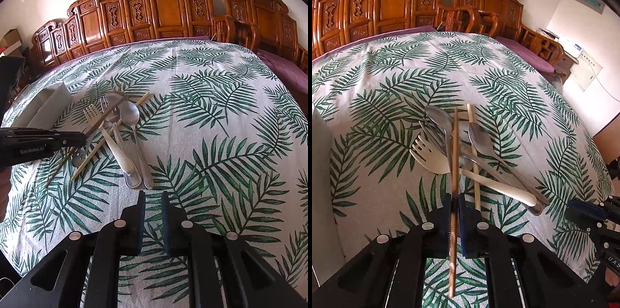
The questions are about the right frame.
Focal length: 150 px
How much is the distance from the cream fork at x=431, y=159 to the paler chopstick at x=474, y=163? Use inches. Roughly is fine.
2 in.

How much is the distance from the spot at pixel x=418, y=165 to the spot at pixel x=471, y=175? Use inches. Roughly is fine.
2 in.

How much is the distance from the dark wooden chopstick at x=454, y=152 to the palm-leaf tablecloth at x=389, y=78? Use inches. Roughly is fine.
7 in.

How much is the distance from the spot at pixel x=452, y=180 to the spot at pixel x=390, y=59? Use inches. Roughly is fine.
12 in.

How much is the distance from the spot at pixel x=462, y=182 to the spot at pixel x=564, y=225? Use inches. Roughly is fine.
6 in.

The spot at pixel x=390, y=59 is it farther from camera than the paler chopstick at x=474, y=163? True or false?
True.

